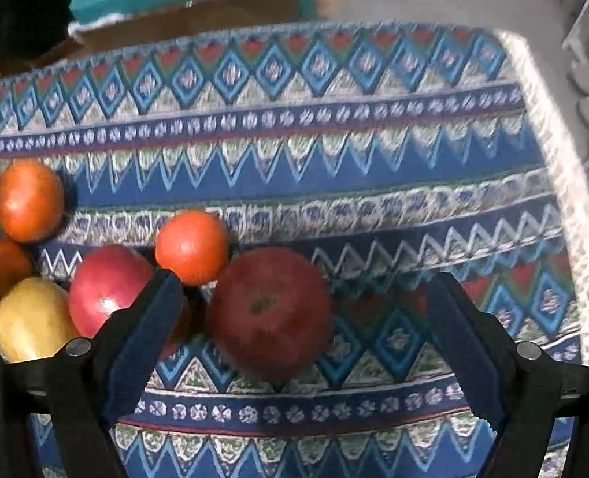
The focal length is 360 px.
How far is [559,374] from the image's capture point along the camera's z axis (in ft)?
0.207

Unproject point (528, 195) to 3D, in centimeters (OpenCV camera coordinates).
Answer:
(16.1, -2.4, 20.7)

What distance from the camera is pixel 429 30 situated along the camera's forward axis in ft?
0.798

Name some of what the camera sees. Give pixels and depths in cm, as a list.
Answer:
- dark red apple (270, 311): 16.6 cm

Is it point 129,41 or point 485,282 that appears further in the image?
point 129,41

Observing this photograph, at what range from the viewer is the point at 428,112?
9.57 inches

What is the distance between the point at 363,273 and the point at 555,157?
0.167 meters

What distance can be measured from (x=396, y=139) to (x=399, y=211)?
0.055 meters

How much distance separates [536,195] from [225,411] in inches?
9.71

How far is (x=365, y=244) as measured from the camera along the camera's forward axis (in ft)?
0.745

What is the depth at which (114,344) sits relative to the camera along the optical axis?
0.078 meters

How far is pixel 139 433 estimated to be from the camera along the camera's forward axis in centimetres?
18.9

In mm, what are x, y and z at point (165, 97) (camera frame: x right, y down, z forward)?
(-105, -110, 256)

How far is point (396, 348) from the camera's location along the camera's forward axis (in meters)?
0.206

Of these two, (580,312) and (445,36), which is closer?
(580,312)

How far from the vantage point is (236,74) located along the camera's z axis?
0.254 meters

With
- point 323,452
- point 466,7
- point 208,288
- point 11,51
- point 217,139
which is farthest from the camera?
point 466,7

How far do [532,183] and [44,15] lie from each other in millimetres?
894
